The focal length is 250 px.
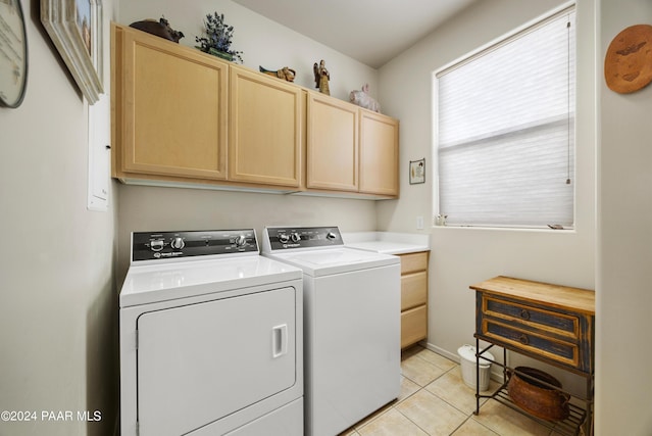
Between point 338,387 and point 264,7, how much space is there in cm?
282

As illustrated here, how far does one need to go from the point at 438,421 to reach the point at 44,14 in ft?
7.65

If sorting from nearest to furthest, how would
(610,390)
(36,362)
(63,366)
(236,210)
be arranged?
(36,362) → (63,366) → (610,390) → (236,210)

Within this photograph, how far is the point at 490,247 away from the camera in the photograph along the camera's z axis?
77.8 inches

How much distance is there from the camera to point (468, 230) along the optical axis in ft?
6.91

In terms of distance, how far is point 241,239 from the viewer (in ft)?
5.92

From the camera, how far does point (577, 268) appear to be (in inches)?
61.6

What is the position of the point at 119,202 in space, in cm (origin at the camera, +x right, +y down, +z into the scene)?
(-134, -10, 164)

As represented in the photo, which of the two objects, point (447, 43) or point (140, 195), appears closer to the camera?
point (140, 195)

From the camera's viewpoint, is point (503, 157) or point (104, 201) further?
point (503, 157)

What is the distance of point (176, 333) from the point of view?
1.01 meters

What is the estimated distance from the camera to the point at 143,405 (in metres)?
0.96

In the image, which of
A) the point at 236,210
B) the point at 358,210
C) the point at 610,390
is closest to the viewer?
the point at 610,390

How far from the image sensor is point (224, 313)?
1107 millimetres

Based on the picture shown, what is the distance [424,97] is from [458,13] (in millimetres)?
660

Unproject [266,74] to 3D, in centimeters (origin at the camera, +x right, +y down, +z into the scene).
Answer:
(-45, -109, 192)

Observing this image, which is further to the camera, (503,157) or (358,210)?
(358,210)

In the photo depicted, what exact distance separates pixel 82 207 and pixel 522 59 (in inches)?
108

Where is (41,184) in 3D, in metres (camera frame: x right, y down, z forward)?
(-0.59, -0.07, 0.52)

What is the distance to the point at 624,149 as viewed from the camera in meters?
0.99

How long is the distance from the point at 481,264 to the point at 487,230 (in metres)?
0.29

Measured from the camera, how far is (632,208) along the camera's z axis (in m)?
0.97

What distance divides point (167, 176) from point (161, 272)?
0.57 metres
